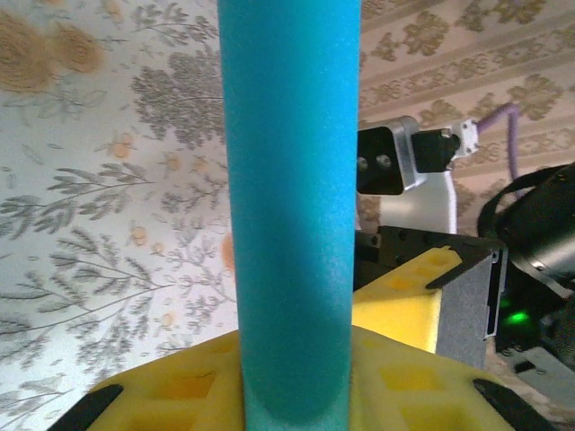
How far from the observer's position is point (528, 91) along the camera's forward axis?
20.35 inches

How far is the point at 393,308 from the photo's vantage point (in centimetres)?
12.3

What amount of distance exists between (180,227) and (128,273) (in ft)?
0.190

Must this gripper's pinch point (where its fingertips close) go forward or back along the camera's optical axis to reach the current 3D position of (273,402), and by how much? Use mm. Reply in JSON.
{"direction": "back", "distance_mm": 33}

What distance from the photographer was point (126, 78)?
258 millimetres

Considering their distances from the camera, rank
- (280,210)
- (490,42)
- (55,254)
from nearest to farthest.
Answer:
(280,210) → (55,254) → (490,42)

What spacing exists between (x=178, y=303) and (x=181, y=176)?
0.104m

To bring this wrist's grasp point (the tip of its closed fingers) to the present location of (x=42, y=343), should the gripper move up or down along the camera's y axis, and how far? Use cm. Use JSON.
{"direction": "down", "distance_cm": 3.6}

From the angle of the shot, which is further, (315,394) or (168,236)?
(168,236)

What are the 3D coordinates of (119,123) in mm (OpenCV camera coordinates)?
(-123, -67, 250)

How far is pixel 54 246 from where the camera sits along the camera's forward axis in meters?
0.204

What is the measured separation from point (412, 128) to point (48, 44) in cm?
22.5

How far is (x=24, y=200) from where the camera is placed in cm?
19.3

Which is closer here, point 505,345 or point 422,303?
point 422,303

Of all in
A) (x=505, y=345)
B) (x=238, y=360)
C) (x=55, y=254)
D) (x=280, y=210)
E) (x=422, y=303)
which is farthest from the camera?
(x=505, y=345)

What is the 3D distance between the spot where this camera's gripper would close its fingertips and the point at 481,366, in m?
0.098

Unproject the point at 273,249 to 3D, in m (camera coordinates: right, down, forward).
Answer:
(-0.003, 0.005, 0.053)

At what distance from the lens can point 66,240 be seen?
0.210 m

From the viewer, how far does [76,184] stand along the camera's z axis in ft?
0.718

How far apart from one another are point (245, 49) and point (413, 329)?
0.109 metres

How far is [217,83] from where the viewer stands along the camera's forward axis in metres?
0.349

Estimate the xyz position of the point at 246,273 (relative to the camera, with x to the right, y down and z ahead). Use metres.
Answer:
(-0.007, 0.009, 0.057)

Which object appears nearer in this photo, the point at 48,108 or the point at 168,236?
the point at 48,108

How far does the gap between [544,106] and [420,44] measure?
8.17 inches

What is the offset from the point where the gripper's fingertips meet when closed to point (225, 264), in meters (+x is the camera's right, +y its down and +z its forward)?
(-0.062, 0.011, 0.235)

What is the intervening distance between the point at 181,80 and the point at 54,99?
0.381 ft

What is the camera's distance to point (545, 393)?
240mm
